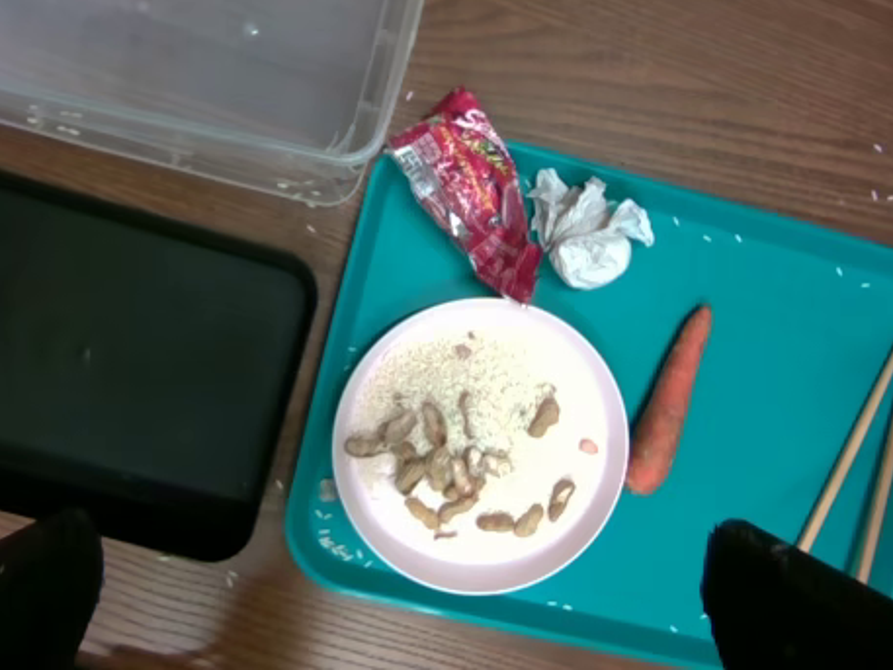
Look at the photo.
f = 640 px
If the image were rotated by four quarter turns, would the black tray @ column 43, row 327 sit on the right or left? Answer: Left
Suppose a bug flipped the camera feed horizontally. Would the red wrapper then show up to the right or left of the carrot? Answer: Right
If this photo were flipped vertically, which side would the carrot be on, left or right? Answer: Right
